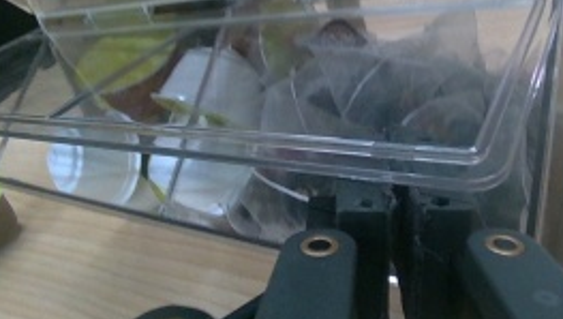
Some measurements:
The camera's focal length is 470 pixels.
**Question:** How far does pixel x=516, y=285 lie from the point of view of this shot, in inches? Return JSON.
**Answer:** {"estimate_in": 2.4}

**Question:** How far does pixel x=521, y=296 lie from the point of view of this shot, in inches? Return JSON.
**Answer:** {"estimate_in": 2.3}

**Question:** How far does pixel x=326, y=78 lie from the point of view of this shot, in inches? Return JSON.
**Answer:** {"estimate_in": 7.6}

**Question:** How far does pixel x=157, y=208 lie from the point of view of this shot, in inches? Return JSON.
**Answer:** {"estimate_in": 7.4}

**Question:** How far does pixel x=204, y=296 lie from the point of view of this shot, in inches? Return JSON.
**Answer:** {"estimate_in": 9.7}

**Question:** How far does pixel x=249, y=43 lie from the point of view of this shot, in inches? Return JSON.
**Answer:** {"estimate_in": 8.6}

